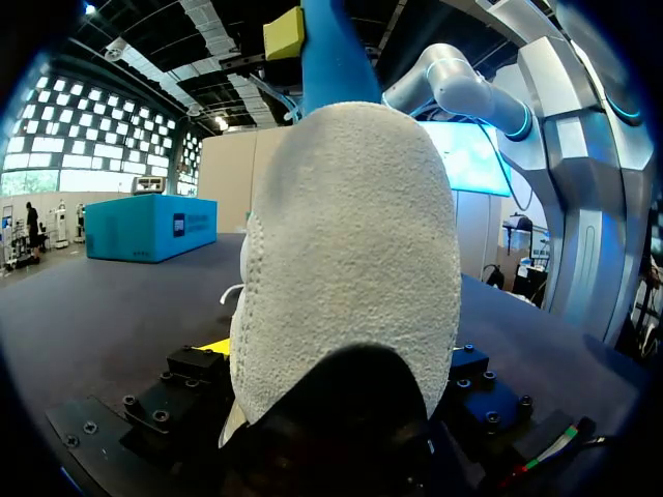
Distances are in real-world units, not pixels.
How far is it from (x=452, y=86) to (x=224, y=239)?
2.672ft

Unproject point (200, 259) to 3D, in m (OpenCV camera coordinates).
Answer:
(-0.275, 0.012, 0.409)

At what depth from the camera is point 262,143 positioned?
223.1cm

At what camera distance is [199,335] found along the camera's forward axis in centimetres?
15.0

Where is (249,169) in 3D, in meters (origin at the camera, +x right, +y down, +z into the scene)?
(-0.939, -0.980, 2.294)

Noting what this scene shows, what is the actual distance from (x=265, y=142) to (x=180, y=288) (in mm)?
2454

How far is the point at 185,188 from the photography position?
17.023ft

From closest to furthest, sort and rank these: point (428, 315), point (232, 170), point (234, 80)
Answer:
point (428, 315), point (232, 170), point (234, 80)

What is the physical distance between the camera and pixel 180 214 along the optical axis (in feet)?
1.421

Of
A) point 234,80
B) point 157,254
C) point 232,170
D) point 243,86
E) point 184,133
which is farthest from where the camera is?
point 184,133

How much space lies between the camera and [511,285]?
1982 mm

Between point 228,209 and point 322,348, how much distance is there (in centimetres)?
270.1

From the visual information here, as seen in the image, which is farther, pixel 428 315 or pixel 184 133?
pixel 184 133

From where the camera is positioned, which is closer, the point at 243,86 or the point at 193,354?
the point at 193,354

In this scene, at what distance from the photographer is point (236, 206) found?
7.838 feet

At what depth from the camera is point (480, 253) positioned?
228.4 cm

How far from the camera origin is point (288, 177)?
2.22 inches

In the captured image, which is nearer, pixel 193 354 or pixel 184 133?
pixel 193 354

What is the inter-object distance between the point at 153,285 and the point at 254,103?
6129mm

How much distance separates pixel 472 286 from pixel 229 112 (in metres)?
7.149

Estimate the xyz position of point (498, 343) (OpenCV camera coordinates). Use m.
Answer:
(0.159, 0.084, 0.148)

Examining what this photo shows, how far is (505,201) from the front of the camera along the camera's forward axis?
7.351 feet

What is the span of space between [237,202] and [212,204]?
1.934m
